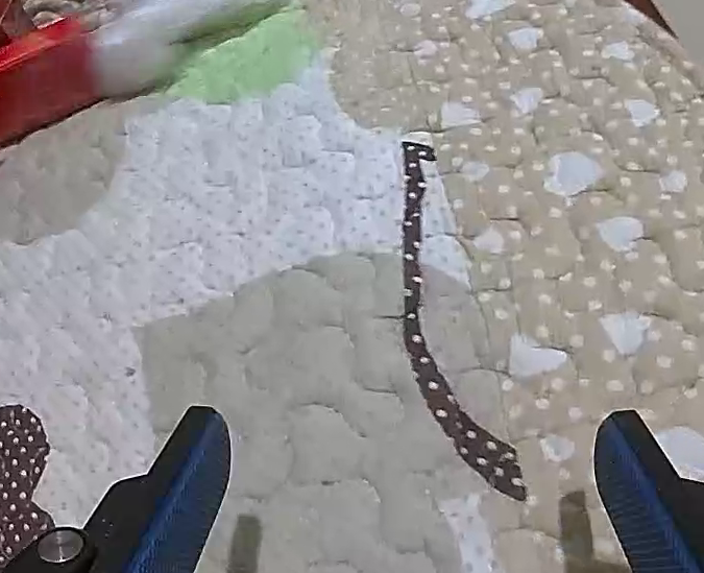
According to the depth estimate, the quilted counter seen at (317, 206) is 21.3 cm from the camera.
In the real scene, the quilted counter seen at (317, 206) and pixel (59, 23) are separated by 17.1 cm, point to point.
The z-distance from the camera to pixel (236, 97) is 25.5 cm.
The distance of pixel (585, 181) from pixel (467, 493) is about 10.0 cm.
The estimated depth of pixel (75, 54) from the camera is 26.4 cm.
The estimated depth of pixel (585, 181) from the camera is 18.6 cm.
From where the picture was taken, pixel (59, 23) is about 26.7 cm away.
